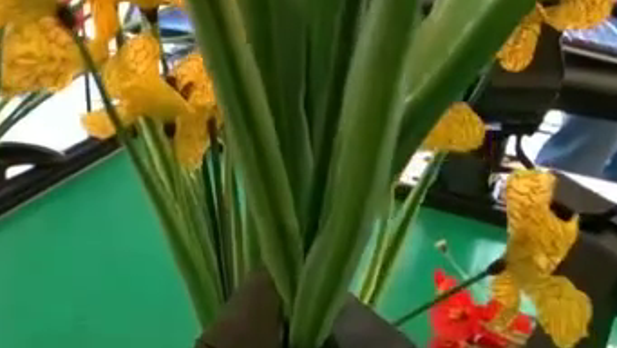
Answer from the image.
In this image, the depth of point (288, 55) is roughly 0.085 m.
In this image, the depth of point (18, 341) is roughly 0.354 m.
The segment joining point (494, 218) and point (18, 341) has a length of 0.430 m.
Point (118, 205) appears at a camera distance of 0.521 m.
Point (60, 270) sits 0.425 m from the camera.
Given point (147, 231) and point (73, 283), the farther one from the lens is point (147, 231).
